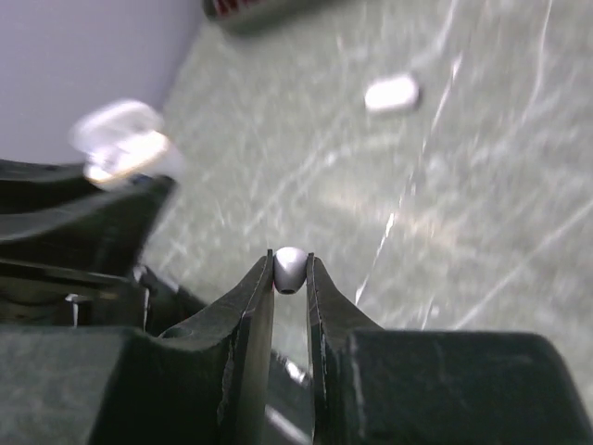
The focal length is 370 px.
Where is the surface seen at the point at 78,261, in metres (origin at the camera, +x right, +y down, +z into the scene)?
(-0.144, 0.027, 0.232)

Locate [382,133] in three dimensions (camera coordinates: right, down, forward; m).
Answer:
(0.102, -0.113, 0.470)

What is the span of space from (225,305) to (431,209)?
0.368 metres

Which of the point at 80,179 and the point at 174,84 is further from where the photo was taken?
the point at 174,84

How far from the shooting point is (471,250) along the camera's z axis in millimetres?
389

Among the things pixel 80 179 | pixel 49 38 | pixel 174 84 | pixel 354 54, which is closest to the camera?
pixel 80 179

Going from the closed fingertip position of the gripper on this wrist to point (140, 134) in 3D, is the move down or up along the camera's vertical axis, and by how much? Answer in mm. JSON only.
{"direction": "up", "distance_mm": 71}

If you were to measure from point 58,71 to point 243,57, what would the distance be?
29.4 cm

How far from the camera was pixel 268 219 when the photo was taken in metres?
0.522

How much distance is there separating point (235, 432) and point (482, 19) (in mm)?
524

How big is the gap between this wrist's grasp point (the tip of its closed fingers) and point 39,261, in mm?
170

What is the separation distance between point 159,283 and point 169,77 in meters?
0.414

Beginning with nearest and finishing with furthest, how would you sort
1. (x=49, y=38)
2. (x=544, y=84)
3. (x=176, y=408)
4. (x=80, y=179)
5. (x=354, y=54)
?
(x=176, y=408)
(x=80, y=179)
(x=544, y=84)
(x=354, y=54)
(x=49, y=38)

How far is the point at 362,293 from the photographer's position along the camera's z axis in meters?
0.433

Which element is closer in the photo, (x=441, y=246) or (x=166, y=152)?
(x=166, y=152)

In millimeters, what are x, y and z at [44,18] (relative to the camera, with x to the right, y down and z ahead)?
(-388, -303, 542)

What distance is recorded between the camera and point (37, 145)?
58.5 centimetres

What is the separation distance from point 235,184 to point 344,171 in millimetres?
180

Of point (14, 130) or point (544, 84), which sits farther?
point (14, 130)

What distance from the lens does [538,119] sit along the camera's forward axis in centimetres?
38.8

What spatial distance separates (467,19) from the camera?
45.1 centimetres

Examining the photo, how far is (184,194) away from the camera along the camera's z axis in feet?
2.017

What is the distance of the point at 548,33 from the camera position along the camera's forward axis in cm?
40.3

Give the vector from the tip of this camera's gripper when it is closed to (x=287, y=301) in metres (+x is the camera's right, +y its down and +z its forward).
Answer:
(-0.015, 0.088, 0.328)

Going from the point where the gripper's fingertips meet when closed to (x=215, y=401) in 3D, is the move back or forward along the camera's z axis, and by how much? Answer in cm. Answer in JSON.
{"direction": "back", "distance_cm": 9.1}

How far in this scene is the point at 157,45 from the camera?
0.687 meters

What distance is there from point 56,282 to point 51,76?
49.1cm
